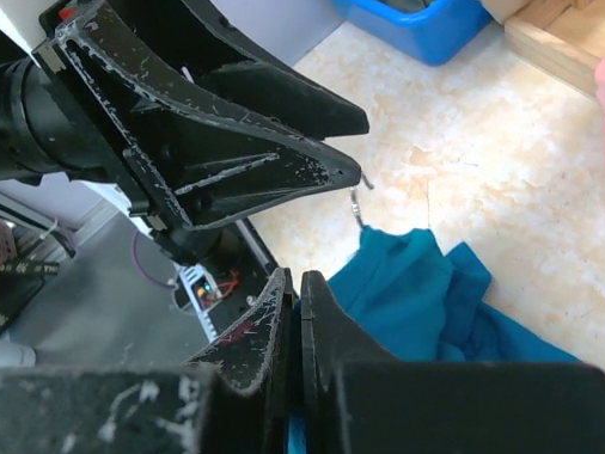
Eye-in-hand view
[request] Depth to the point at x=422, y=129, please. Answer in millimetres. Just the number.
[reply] 649
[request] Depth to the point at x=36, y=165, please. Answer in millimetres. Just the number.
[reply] 226
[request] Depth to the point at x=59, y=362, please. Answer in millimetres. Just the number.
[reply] 760
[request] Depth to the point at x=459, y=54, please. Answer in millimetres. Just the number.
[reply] 675
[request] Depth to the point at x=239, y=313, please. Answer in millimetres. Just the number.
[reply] 647
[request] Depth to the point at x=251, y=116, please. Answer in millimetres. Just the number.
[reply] 185
